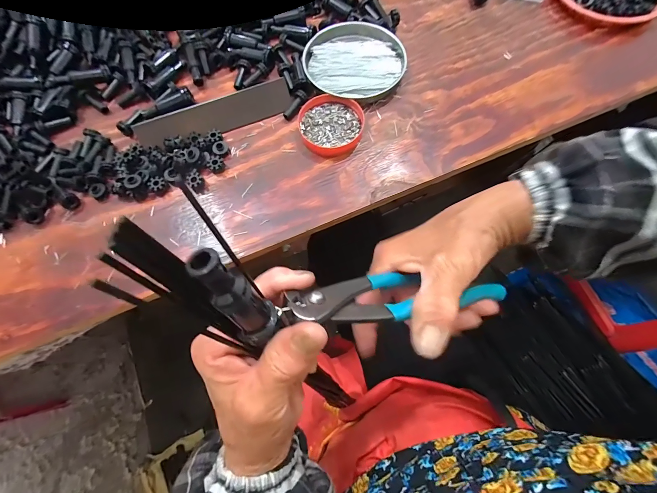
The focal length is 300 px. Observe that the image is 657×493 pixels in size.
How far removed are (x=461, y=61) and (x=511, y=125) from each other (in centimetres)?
11.8

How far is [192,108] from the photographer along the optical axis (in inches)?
15.39

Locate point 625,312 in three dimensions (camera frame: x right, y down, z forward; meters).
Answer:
(1.056, 0.233, 1.050)

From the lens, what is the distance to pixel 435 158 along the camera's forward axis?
1.183ft

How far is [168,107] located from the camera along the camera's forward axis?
37.4cm

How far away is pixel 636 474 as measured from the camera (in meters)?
0.149

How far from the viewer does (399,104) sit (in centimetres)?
39.0

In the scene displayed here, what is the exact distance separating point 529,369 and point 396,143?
35.36 inches

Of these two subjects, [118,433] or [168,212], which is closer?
[168,212]

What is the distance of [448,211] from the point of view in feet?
0.699

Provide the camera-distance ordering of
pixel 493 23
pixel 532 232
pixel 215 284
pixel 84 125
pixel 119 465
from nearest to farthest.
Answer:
pixel 215 284 < pixel 532 232 < pixel 84 125 < pixel 493 23 < pixel 119 465

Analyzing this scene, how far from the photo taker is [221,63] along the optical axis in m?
0.406

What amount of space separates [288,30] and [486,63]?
278 mm

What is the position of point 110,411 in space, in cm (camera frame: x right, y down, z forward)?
(-64.1, 48.4, 86.9)

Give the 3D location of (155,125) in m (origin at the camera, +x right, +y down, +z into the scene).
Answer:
(-0.217, -0.152, 0.370)

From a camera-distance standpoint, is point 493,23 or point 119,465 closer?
point 493,23

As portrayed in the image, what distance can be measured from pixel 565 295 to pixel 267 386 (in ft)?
3.469

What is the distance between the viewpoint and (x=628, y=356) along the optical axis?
0.975m

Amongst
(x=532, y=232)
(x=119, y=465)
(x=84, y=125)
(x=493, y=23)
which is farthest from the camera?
(x=119, y=465)

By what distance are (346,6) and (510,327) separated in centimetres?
95.6

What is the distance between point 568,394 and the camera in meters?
0.855

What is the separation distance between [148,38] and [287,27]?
0.650 ft
